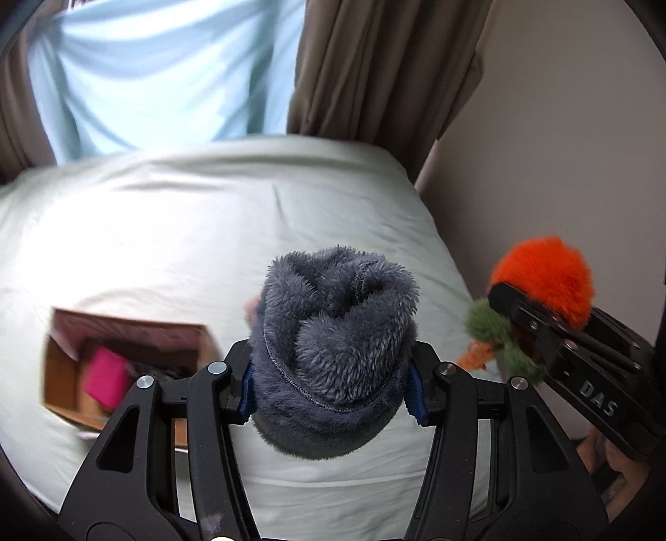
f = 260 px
Work out which of the grey fuzzy rolled sock at x=336, y=332 and the orange toy at x=546, y=278 is closer to the camera. grey fuzzy rolled sock
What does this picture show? A black gripper holds a fuzzy grey bundle above a bed with a pale sheet, with an open box on the left and a fluffy orange and green item held by another black gripper on the right.
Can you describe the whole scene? A bed covered with a pale greenish sheet fills most of the view, with brown curtains and a light blue cloth over a bright window behind it. In front, a black gripper holds a fuzzy grey bundle, and an open brown box with a bright pink item inside sits to the left. On the right, a second black gripper marked DAS is by a fluffy orange and green item, with part of a person's hand below it.
Find the distance between the pale green bed at x=208, y=232 and the camera. Give it in cm. Digits only. 49.5
Which object has the greater depth, the spot at x=236, y=90 or the spot at x=429, y=53? spot at x=236, y=90
How far is the spot at x=253, y=100 from where the picture was taken? Give it in cm. Digits only. 77.3
